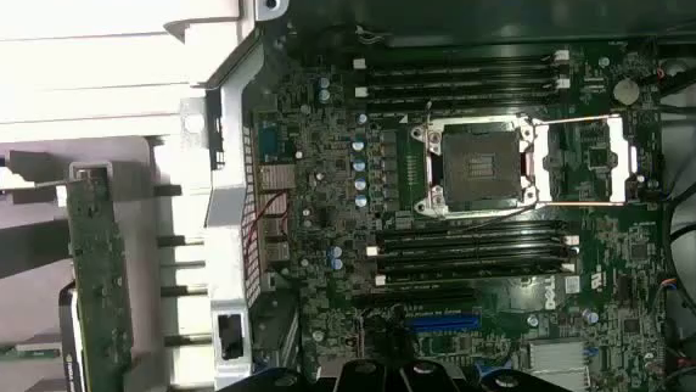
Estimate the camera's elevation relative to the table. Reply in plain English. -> It's 0.374 metres up.
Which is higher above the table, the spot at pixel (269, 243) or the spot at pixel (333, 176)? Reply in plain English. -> The spot at pixel (269, 243) is higher.
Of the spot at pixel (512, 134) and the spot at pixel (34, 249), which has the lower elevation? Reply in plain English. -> The spot at pixel (512, 134) is lower.
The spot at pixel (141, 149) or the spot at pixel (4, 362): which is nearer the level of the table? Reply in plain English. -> It's the spot at pixel (141, 149).
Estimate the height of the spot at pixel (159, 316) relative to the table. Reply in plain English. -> It's 0.000 metres up.
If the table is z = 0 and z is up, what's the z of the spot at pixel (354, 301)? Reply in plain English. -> It's 0.016 metres up.
